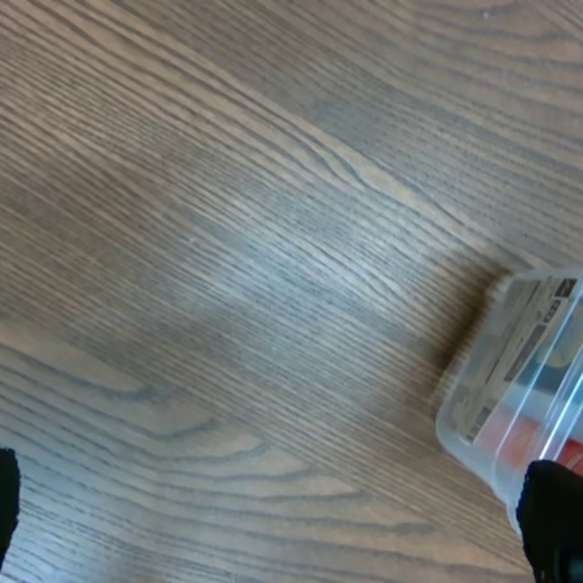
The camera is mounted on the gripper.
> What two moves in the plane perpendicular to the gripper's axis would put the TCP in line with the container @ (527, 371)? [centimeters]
Right 11.5 cm, down 6.0 cm.
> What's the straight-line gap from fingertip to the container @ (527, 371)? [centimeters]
About 17.7 cm.
